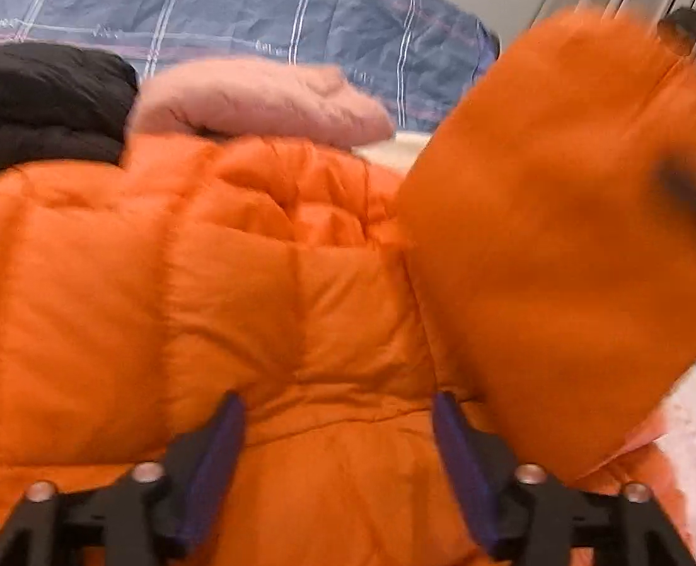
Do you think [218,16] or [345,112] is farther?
[218,16]

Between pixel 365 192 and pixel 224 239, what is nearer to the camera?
pixel 224 239

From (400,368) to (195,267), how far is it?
0.298 feet

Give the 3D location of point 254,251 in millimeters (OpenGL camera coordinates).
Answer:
(-38, 13, -152)

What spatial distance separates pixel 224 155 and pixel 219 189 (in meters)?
0.03

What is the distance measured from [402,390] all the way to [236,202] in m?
0.11

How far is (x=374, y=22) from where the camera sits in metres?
0.84

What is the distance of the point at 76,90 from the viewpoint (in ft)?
0.62

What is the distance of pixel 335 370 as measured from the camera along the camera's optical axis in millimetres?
147

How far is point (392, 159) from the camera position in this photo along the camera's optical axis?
1.774ft

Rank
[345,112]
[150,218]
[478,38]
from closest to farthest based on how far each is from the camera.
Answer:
[150,218]
[345,112]
[478,38]

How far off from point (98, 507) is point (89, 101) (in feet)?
0.83

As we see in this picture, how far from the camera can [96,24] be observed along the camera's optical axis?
20.61 inches

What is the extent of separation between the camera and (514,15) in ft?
3.76

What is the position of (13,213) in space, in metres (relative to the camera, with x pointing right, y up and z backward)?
(-0.131, 0.029, -0.108)

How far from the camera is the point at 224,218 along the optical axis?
158mm

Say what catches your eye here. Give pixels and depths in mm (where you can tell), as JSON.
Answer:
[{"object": "blue checked pillow", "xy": [211, 5], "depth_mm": 645}, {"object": "raised orange sleeve", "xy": [577, 239]}, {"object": "black garment", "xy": [9, 113]}, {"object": "pink garment", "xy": [268, 100], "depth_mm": 244}, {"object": "orange puffer jacket", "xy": [98, 327], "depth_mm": 106}]

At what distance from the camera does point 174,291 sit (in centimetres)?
12.7
